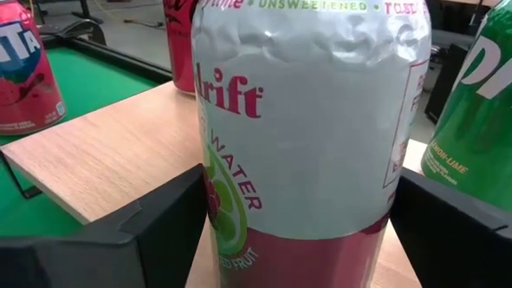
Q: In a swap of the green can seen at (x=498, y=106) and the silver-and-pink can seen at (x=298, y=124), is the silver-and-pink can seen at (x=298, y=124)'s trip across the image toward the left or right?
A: right
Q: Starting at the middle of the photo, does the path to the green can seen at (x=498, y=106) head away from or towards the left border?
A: away from
